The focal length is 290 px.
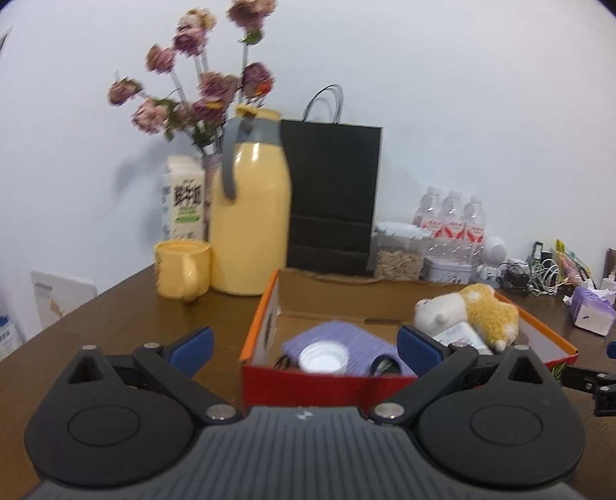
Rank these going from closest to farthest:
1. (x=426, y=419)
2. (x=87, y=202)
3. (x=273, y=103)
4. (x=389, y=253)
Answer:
(x=426, y=419), (x=389, y=253), (x=273, y=103), (x=87, y=202)

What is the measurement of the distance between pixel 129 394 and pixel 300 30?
79.7cm

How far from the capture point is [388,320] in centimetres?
40.5

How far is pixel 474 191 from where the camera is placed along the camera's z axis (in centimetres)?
64.8

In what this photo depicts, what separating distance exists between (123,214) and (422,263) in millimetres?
787

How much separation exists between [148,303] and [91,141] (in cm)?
65.5

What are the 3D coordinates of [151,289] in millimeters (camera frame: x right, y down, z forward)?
(-261, 55, 435)

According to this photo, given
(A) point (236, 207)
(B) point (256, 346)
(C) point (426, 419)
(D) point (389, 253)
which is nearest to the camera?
(C) point (426, 419)

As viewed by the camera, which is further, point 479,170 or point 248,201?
point 479,170

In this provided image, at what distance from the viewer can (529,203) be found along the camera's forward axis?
642mm

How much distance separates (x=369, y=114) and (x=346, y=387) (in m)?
0.631

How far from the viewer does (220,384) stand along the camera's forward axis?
0.246 metres

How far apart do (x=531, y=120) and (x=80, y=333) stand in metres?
1.117

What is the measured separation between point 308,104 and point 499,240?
591mm

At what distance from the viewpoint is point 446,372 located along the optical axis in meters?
0.076

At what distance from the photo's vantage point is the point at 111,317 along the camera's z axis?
32.5cm

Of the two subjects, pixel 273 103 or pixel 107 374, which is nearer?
pixel 107 374

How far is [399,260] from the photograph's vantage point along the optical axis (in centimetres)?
56.3

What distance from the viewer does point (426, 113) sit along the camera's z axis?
608 mm

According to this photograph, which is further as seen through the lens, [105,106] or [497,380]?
[105,106]

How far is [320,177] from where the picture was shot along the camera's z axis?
559 millimetres

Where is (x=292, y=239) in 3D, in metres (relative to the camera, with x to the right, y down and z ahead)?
(-0.029, -0.037, 0.586)

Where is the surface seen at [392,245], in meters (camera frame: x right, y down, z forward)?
(0.175, -0.023, 0.566)
